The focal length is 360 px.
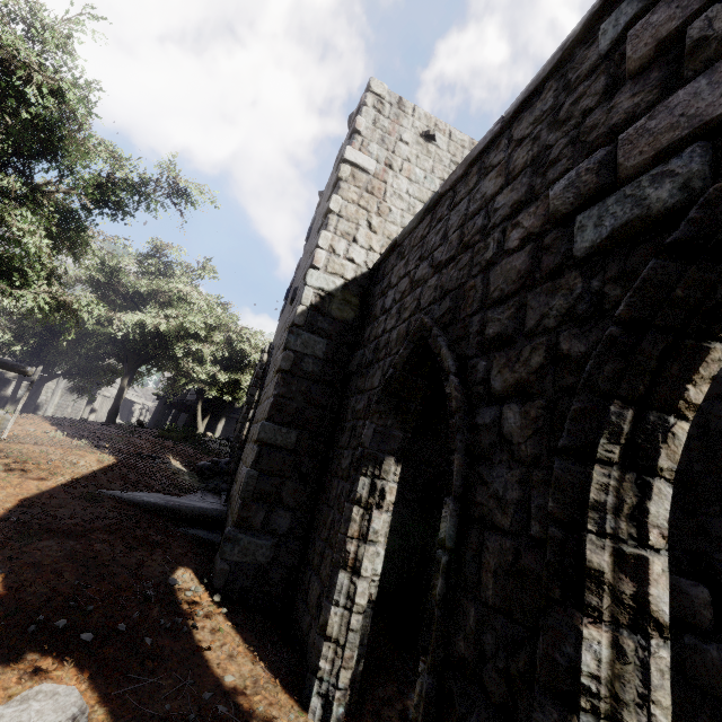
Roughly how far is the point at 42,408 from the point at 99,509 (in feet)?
86.2

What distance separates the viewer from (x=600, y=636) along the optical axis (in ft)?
4.94

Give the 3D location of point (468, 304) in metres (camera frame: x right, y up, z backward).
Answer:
(0.99, 0.52, -3.31)

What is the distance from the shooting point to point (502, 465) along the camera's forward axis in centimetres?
230

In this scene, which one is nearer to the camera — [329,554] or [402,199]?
[329,554]

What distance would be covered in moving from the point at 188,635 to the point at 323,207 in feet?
29.2

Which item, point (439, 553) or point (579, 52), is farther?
point (579, 52)

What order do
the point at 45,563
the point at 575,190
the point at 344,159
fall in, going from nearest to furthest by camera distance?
1. the point at 575,190
2. the point at 45,563
3. the point at 344,159

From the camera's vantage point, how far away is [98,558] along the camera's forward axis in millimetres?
4660

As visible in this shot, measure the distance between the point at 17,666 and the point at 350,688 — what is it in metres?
3.06

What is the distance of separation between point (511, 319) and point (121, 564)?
5.56 meters

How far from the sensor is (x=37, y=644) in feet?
11.3

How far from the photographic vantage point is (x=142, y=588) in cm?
447

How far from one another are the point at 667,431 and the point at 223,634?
5.03 meters

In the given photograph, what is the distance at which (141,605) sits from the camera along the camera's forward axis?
419 centimetres

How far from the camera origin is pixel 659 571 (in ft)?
5.07

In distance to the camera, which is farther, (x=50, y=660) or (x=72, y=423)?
(x=72, y=423)

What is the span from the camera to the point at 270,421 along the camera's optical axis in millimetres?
5895

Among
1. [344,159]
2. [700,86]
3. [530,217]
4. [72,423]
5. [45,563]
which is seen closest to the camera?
[700,86]

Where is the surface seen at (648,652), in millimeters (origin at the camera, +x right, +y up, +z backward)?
(1152, -1170, -1448)

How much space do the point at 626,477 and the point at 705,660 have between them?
10.6ft

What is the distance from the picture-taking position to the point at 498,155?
12.1 ft

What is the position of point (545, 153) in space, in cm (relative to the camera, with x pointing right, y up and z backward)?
(150, 168, -293)
